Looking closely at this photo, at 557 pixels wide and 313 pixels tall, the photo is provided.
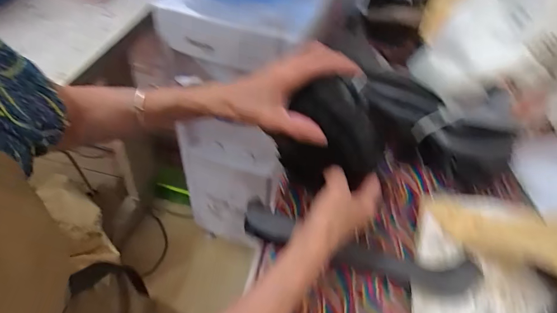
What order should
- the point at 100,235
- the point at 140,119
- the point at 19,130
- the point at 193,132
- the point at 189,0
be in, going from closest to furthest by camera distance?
1. the point at 19,130
2. the point at 140,119
3. the point at 189,0
4. the point at 193,132
5. the point at 100,235

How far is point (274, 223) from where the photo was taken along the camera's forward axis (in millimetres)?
473

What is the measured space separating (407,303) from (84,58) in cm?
63.1

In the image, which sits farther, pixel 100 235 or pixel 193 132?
pixel 100 235

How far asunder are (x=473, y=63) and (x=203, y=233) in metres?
1.01

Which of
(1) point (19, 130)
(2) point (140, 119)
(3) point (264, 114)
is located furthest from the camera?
(2) point (140, 119)

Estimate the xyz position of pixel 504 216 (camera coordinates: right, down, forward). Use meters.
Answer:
(0.292, 0.077, 0.484)

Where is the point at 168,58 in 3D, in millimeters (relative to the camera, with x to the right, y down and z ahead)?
(-226, -201, 766)

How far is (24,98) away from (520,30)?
0.61 meters

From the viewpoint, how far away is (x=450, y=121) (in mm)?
515

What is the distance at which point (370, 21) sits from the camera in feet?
2.62

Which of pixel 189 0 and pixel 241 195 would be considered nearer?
pixel 189 0

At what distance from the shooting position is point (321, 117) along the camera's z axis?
0.45m

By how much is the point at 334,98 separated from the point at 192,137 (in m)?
0.60

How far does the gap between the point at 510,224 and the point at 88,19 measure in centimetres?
76.4

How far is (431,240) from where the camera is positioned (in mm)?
482

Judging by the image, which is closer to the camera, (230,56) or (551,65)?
(551,65)

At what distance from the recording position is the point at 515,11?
0.53 meters

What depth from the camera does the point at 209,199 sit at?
3.535 feet

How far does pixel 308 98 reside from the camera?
0.43m

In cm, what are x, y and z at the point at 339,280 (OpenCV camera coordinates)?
(7.1, 14.5, 43.5)

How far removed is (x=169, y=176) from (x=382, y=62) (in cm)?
93.5

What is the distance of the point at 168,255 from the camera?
4.203ft
